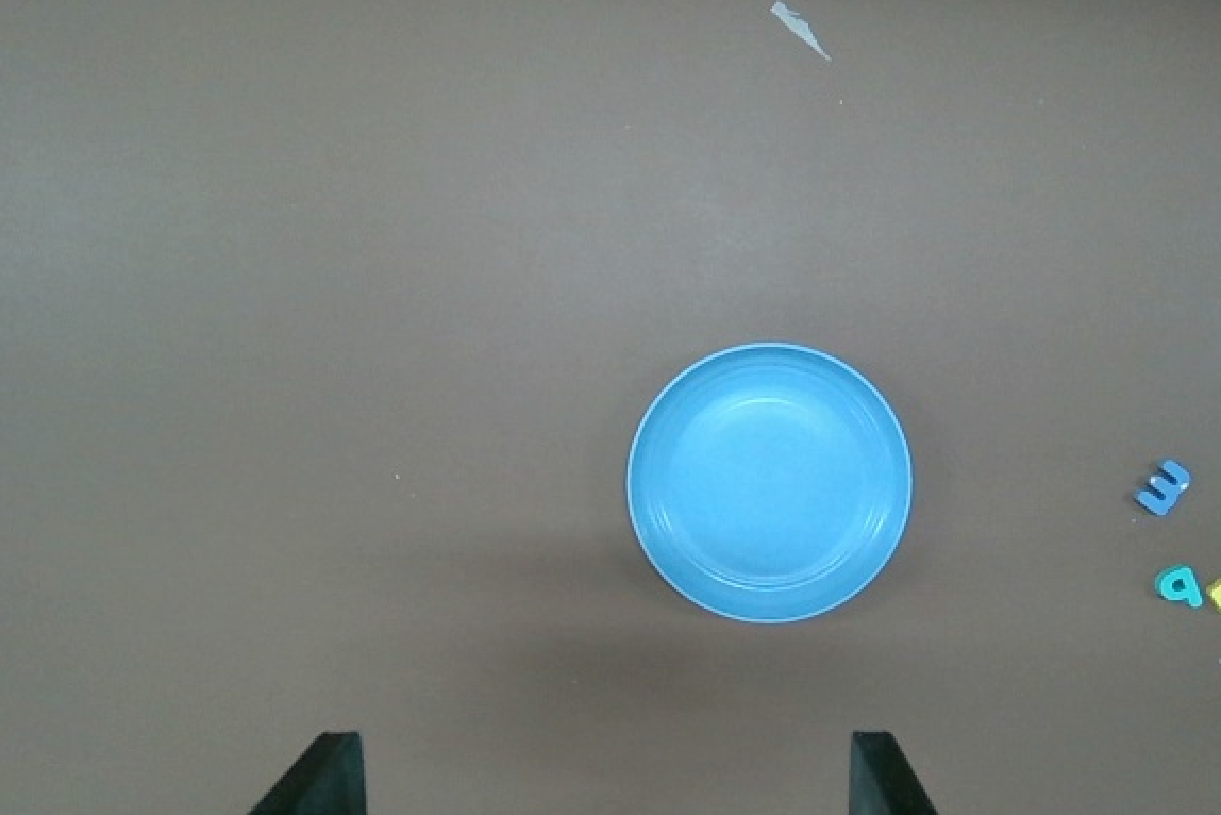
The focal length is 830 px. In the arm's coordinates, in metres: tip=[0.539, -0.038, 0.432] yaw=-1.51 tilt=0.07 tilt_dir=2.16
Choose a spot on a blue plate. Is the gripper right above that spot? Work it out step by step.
Blue plate: at (771, 456)
Spot straight below the gripper: (682, 452)
Error right in the image ≈ 0.063 m
Error up in the image ≈ -0.004 m
Image right, in the arm's axes = (cos(yaw), sin(yaw)) = (cos(-1.51), sin(-1.51)) = (0.061, -0.998)
Image up, in the arm's axes = (-sin(yaw), cos(yaw)) = (0.998, 0.061)
Move = error right * image right + error up * image up = 0.063 * (0.061, -0.998) + (-0.004) * (0.998, 0.061) = (0.000, -0.063) m
Target = tip + move = (0.539, -0.038) + (0.000, -0.063) = (0.539, -0.101) m
Distance to move = sqrt(0.000^2 + (-0.063)^2) = 0.063 m
Lined up (within 0.02 m)? 0.063 >= 0.02, so no
